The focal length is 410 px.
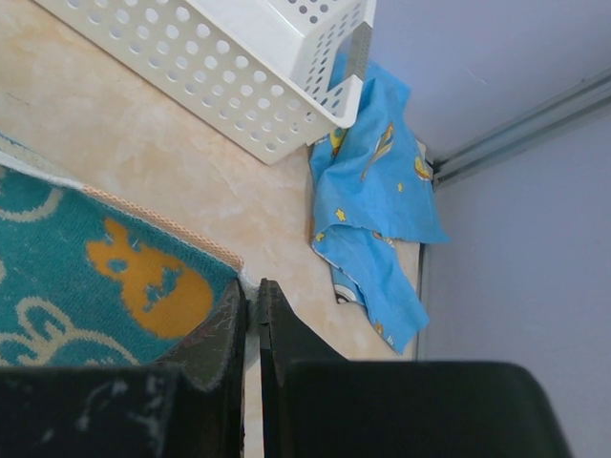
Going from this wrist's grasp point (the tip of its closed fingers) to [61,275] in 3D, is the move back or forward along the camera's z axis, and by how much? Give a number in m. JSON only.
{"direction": "forward", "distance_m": 0.046}

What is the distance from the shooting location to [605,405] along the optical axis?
33.2 centimetres

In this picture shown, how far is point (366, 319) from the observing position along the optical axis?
36.3cm

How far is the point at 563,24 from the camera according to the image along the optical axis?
43.5 cm

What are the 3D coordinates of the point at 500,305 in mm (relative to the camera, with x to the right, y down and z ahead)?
(197, 78, 436)

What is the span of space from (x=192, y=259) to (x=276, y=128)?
0.159 meters

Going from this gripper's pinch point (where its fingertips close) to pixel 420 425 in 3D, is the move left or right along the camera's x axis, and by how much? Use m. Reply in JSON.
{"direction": "right", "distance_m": 0.026}

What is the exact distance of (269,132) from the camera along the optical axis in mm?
308

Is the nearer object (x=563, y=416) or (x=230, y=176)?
(x=230, y=176)

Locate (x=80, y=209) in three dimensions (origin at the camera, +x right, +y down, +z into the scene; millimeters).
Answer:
(-108, -9, 190)

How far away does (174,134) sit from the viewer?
295 millimetres

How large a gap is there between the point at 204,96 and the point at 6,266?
0.561 feet

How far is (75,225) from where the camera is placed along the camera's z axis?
0.627 ft

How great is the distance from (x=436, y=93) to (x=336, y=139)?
209mm

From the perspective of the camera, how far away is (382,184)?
41.4cm

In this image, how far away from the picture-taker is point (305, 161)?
38.1 centimetres

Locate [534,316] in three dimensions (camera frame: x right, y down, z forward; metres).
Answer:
(0.215, 0.083, 0.407)

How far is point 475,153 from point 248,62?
0.396m

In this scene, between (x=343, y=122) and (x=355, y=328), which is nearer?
(x=343, y=122)

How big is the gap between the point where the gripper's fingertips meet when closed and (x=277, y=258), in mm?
173

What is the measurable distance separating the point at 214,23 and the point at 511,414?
0.259 metres

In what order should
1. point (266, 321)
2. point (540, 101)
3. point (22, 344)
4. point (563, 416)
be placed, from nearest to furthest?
point (266, 321), point (22, 344), point (563, 416), point (540, 101)

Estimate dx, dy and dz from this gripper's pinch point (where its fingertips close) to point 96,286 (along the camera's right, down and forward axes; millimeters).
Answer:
(-86, 7, 48)

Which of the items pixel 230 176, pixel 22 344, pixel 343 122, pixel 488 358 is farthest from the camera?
pixel 488 358

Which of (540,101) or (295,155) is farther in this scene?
(540,101)

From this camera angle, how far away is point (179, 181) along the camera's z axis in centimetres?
28.5

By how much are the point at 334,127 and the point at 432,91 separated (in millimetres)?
287
